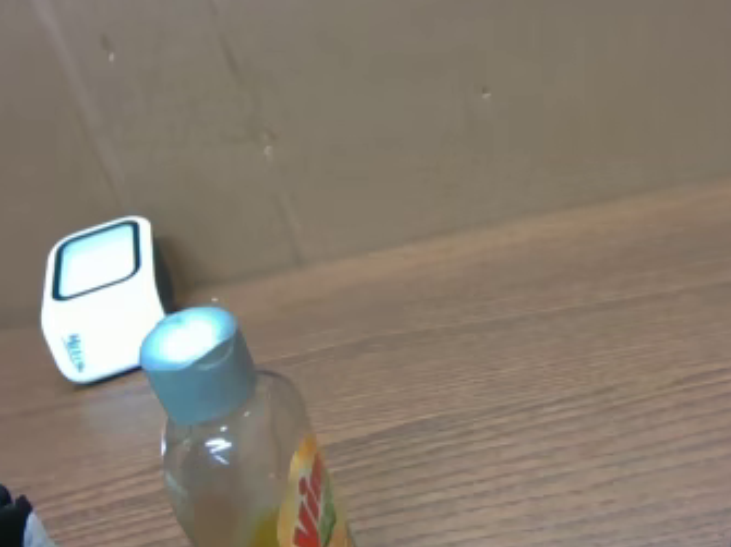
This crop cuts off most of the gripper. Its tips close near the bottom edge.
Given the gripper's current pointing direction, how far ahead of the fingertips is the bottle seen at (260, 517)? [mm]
97mm

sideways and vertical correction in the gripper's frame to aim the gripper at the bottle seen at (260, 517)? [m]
Left by 0.044m, down by 0.093m

